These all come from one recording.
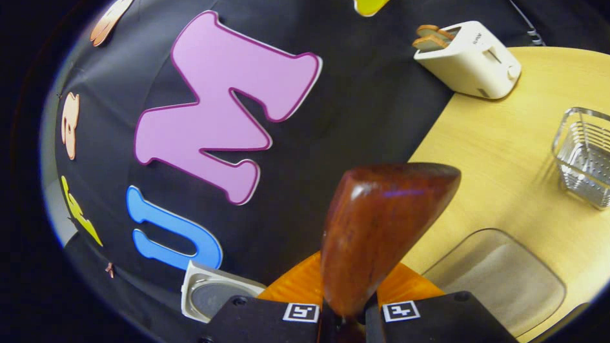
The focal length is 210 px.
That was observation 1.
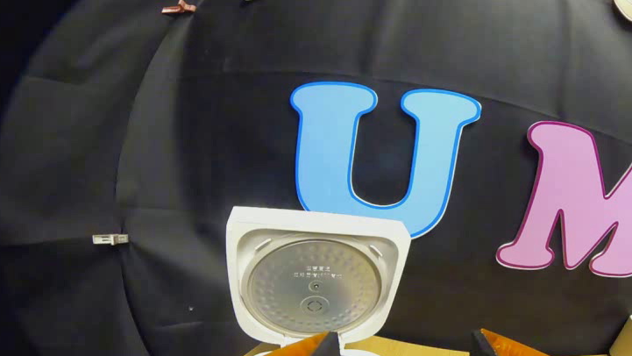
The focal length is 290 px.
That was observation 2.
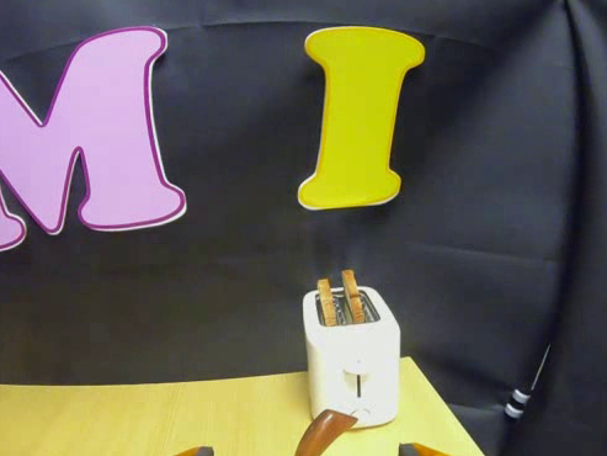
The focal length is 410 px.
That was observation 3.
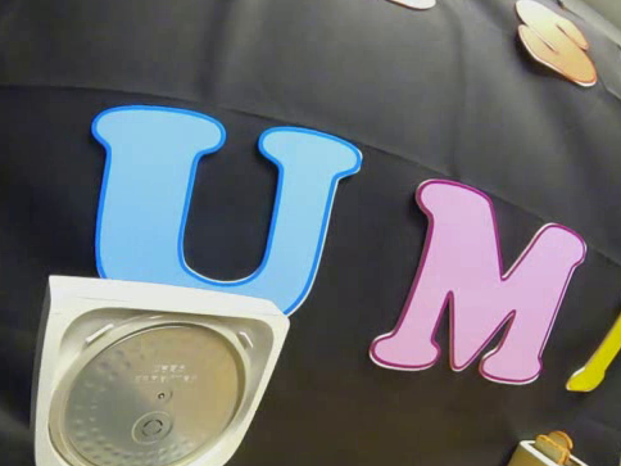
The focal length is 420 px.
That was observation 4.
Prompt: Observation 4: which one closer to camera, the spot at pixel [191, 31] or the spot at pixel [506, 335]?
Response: The spot at pixel [191, 31].

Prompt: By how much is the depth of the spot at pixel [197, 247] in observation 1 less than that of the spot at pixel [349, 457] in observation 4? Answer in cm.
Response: 16.6 centimetres.

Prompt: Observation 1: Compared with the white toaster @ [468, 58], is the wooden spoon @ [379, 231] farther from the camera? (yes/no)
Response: No.

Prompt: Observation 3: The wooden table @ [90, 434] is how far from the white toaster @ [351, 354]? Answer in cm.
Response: 42.5 centimetres.

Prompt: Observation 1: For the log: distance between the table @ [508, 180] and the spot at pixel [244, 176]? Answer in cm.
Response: 47.6 centimetres.

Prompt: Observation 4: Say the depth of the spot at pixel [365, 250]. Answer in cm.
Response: 54.1 centimetres.

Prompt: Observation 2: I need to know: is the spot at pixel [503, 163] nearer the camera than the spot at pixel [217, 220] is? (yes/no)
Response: Yes.

